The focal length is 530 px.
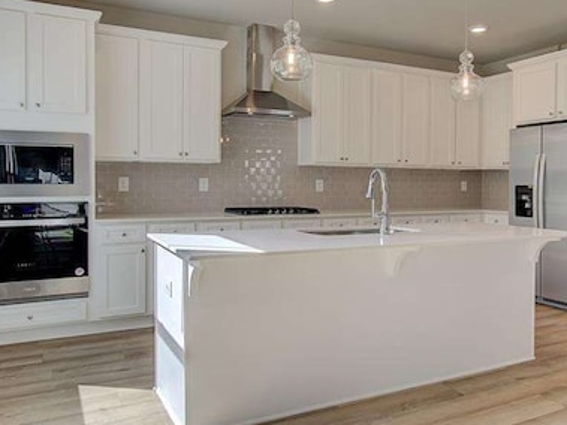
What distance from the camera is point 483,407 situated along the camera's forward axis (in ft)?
9.01

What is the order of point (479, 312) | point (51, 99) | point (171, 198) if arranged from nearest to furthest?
point (479, 312), point (51, 99), point (171, 198)

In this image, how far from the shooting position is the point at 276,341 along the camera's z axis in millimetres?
2685

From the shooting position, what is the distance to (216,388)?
2.56 metres

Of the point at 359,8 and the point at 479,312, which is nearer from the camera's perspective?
the point at 479,312

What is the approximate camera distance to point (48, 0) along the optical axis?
14.4ft

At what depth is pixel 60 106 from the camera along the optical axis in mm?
3986

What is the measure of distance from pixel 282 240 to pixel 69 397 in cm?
144

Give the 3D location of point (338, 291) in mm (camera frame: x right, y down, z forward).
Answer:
(295, 412, 2818)

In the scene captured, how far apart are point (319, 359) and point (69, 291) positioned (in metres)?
2.20

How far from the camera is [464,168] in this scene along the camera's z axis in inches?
240

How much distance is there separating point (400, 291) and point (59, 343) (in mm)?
2526

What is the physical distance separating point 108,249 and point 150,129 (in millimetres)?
1051

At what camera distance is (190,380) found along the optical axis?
250 centimetres

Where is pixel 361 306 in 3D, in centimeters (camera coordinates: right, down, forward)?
(42, 50, 289)

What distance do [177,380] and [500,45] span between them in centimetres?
486

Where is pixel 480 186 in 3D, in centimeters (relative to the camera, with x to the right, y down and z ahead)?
(252, -33, 663)

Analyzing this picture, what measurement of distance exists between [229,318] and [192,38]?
2.89 metres

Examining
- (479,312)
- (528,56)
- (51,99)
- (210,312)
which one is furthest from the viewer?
(528,56)

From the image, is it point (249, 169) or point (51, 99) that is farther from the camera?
point (249, 169)

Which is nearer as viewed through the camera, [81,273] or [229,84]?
[81,273]

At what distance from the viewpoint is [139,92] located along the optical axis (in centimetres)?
445

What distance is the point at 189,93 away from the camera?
4.62 metres
